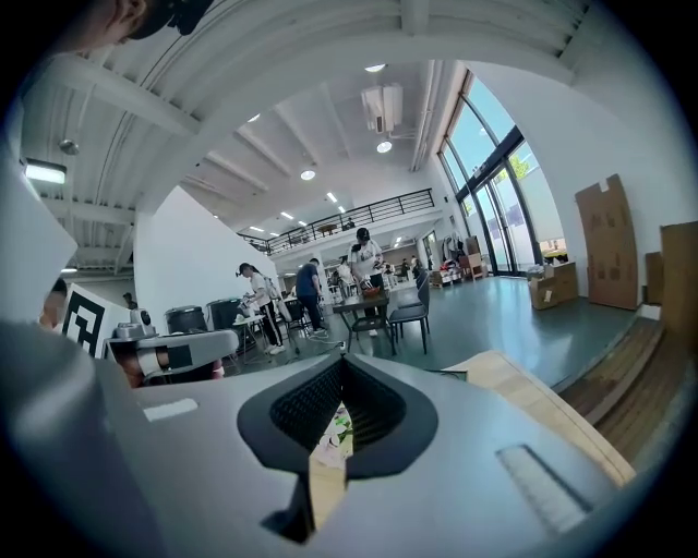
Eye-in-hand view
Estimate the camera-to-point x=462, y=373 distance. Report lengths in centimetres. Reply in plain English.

Point x=462, y=373 appears at a camera distance of 44 cm.

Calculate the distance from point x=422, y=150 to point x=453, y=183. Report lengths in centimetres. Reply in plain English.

The straight-line distance between point x=422, y=150 and point x=453, y=183 is 149 cm.

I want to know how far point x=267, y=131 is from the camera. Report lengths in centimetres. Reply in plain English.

Measured from the camera, point x=267, y=131 is 397 cm away.

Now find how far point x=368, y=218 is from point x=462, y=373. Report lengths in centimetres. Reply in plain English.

Measured point to point, point x=462, y=373 and point x=368, y=218 are 626 cm apart.

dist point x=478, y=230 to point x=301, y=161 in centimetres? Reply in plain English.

The vector from point x=478, y=230 to point x=301, y=161 has a length of 673 cm.

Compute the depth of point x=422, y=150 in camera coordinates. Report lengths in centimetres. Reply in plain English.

Seen from the camera, point x=422, y=150 lies at a depth of 442 cm.

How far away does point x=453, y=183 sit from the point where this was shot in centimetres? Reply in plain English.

From the lens, point x=453, y=183 is about 430 cm away.

